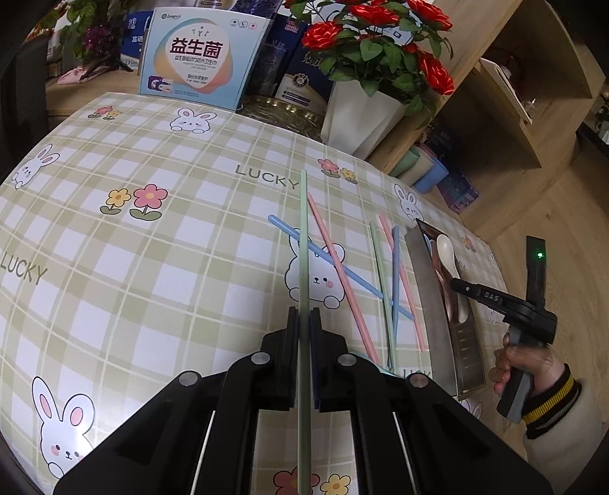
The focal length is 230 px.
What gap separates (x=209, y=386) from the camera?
0.068m

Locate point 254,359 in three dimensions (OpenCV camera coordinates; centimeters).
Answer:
(-1.8, 3.9, 7.8)

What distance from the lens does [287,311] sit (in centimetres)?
21.5

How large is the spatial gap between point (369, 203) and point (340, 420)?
0.328 metres

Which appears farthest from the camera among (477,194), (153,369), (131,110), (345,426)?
(477,194)

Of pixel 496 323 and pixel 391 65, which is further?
pixel 496 323

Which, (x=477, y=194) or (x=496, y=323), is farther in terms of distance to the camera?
(x=477, y=194)

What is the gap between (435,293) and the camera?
0.279 metres

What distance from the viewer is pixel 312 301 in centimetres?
23.3

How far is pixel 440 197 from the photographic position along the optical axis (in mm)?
684

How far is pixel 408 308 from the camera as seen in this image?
0.285 m

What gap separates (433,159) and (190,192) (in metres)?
0.630

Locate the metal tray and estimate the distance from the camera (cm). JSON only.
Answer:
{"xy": [430, 304], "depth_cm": 28.4}

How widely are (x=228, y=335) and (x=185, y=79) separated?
0.530 meters

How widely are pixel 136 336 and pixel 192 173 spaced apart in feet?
0.663

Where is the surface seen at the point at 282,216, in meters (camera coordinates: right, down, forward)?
(-0.024, -0.044, 0.281)

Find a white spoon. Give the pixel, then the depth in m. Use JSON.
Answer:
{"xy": [449, 255], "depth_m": 0.325}

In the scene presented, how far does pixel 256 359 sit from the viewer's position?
0.257 ft

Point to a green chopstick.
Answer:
(303, 243)

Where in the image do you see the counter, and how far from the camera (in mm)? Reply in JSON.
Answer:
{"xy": [152, 248], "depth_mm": 188}

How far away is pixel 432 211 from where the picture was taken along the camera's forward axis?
0.506m
